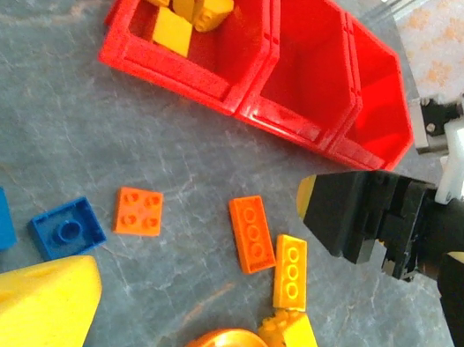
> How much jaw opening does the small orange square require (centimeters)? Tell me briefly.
Maybe 3.3 centimetres.
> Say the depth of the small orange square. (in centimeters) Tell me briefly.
The depth is 25.0 centimetres.
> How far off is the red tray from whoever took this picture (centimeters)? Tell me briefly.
It's about 28.4 centimetres away.
